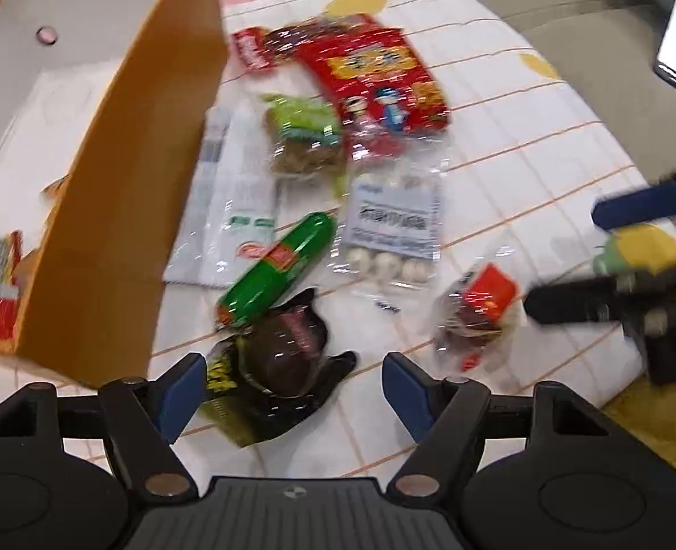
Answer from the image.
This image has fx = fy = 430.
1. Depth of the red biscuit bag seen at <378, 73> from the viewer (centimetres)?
28.0 centimetres
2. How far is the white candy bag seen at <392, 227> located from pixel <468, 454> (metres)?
0.175 metres
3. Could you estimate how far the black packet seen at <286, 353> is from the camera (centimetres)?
19.6 centimetres
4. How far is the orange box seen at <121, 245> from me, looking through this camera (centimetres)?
18.1 centimetres
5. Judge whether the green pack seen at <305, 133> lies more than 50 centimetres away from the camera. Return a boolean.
false
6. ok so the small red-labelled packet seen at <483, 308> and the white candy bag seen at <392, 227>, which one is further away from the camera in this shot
the white candy bag
